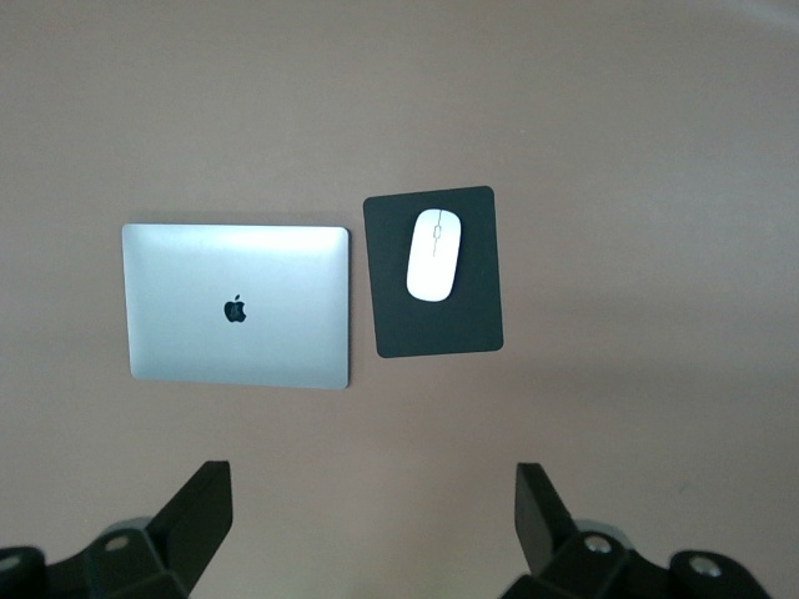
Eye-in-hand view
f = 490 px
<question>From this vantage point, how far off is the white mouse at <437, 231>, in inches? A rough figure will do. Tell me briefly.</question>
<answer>From the lens, the white mouse at <437, 231> is about 23 inches away.</answer>
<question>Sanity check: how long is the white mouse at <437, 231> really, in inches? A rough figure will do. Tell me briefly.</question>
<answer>The estimated length of the white mouse at <437, 231> is 4 inches.</answer>
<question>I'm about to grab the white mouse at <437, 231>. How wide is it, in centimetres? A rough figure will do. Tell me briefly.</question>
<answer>A grasp on the white mouse at <437, 231> requires a jaw opening of about 6 centimetres.</answer>
